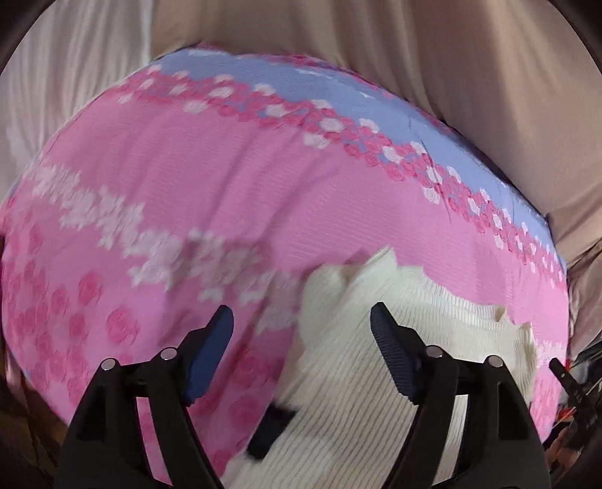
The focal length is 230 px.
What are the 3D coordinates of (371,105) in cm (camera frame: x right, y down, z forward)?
(13.7, -26.8, 37.8)

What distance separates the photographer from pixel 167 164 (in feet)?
0.73

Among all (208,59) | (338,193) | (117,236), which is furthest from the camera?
(208,59)

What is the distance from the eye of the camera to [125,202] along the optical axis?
190 mm

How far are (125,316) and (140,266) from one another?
4.7 cm

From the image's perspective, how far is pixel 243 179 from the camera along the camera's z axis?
0.23 m

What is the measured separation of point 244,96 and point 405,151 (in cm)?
27.5

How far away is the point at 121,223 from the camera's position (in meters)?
0.18

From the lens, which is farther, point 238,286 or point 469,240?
point 469,240

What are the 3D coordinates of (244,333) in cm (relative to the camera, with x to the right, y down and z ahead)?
(-4.5, 7.2, 17.3)

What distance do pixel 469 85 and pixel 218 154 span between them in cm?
51.6

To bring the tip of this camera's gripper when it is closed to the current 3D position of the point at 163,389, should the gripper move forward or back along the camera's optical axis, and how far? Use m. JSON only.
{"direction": "back", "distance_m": 0.079}

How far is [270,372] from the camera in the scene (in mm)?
165

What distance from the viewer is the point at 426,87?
1.305ft

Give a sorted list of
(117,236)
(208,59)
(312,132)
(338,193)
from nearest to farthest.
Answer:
1. (117,236)
2. (338,193)
3. (312,132)
4. (208,59)

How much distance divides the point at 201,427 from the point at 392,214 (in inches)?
11.77

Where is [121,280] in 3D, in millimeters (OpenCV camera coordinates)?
(-162, 33, 161)

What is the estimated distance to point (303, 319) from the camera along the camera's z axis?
0.599ft

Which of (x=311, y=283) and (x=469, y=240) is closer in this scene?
(x=311, y=283)

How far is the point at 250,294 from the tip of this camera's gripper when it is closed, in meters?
0.07

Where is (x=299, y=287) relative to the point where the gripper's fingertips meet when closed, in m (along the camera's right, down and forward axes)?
(-0.001, 0.004, 0.070)

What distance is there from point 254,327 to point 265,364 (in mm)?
32

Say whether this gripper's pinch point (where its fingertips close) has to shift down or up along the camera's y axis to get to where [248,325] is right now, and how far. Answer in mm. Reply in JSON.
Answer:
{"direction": "down", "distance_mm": 32}

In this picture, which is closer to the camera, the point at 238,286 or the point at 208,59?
the point at 238,286

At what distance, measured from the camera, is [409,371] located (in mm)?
66

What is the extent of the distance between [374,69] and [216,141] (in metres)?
0.45

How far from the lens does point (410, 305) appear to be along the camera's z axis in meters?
0.20
